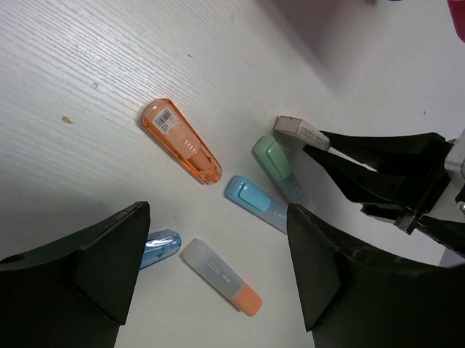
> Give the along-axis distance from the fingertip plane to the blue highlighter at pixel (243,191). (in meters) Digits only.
0.074
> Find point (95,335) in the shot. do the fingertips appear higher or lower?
higher
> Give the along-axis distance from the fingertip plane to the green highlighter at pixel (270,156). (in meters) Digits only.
0.107
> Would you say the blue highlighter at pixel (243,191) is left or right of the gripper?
right
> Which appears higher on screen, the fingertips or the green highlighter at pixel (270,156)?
the green highlighter at pixel (270,156)
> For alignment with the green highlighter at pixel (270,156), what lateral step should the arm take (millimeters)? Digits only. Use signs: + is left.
-46
